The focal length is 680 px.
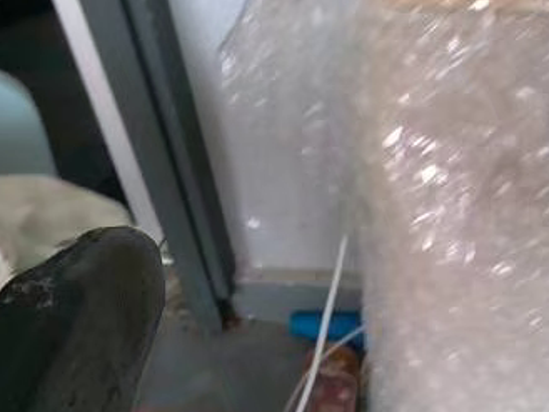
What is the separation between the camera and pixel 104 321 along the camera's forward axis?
0.267ft

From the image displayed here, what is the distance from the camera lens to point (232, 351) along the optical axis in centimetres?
106.0

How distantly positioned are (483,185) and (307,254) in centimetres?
91.8

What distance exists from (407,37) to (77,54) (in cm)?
85.1

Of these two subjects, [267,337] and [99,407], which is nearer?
[99,407]

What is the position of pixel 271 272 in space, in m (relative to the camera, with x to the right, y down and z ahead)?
(-0.002, 0.107, 1.085)

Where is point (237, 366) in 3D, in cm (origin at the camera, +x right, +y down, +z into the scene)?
(-5.3, 24.4, 103.8)

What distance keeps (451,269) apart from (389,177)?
3.0 centimetres

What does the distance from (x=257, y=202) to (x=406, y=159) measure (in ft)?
2.812

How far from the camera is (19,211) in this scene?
0.335 metres

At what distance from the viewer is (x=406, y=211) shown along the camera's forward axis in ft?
0.585

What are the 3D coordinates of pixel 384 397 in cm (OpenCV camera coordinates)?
(4.1, 7.1, 24.6)

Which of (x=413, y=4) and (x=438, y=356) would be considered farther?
(x=438, y=356)

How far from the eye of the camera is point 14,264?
0.998ft

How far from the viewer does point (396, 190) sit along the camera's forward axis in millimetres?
177

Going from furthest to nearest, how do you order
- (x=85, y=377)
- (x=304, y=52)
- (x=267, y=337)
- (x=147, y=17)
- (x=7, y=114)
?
(x=267, y=337) > (x=147, y=17) > (x=7, y=114) > (x=304, y=52) > (x=85, y=377)

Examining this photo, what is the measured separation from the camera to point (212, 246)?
3.353 feet

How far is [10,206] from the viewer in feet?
1.104

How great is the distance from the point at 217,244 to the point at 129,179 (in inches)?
6.30

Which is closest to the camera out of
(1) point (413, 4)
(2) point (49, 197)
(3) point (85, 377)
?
(3) point (85, 377)

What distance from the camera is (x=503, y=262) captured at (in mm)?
169

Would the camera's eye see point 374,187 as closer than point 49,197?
Yes
